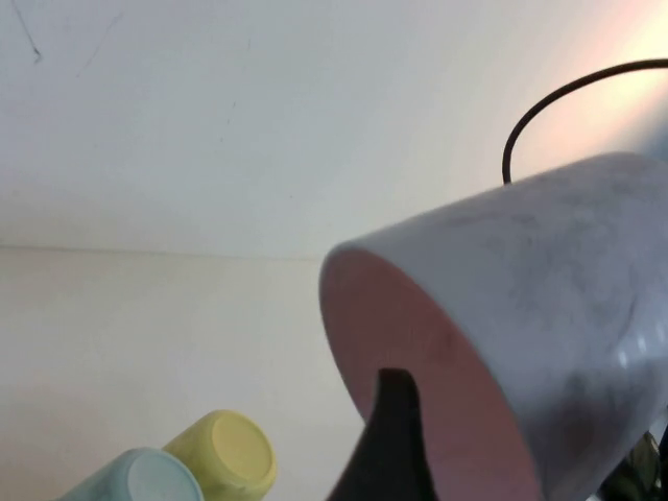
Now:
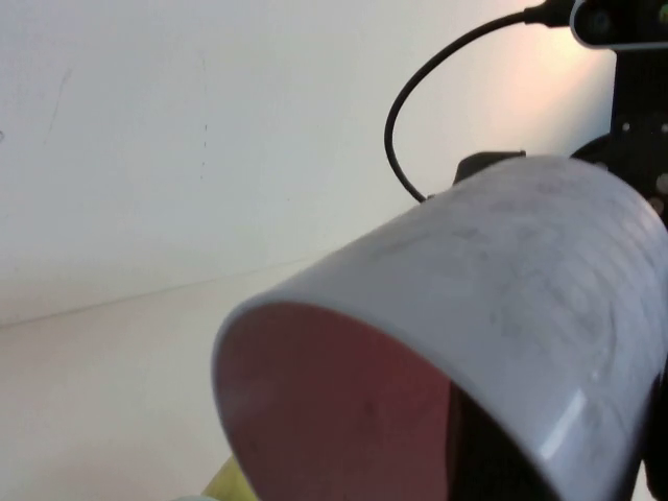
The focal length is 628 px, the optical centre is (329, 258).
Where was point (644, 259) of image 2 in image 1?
out of view
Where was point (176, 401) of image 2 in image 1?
[137, 366]
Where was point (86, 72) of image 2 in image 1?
[138, 22]
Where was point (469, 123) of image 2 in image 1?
[479, 174]
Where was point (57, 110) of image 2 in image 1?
[101, 51]
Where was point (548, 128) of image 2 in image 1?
hidden
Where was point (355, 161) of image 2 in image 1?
[365, 180]
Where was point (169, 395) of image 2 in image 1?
[132, 358]
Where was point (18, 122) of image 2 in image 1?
[59, 52]
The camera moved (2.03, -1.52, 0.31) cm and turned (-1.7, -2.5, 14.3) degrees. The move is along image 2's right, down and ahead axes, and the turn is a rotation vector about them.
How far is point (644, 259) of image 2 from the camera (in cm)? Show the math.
Match in image 1: out of view, so can't triangulate
Depth by eye ≈ 12.5 cm
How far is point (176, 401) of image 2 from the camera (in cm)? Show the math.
Match in image 1: (137, 366)
Lens distortion: small
With the camera's turn undone = (137, 366) rotated by (1.7, 2.5, -14.3) degrees = (197, 386)
Disparity in x = 197 − 176 = 21 px
Pixels from centre = 197 − 329 = -132 px
Depth = (focal length × move right − pixels from centre × move ahead) ÷ disparity = (628 × 2.03 − (-132) × 0.31) ÷ 21 = (1274.84 − (-40.92)) ÷ 21 = 1315.76 ÷ 21 = 62.7 cm
